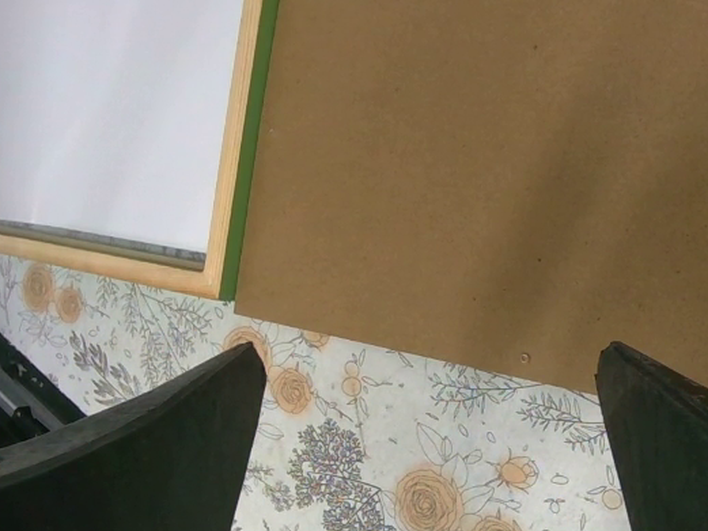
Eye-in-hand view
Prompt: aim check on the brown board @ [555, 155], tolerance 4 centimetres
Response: no

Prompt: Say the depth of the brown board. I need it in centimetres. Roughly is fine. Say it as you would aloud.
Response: twenty-nine centimetres

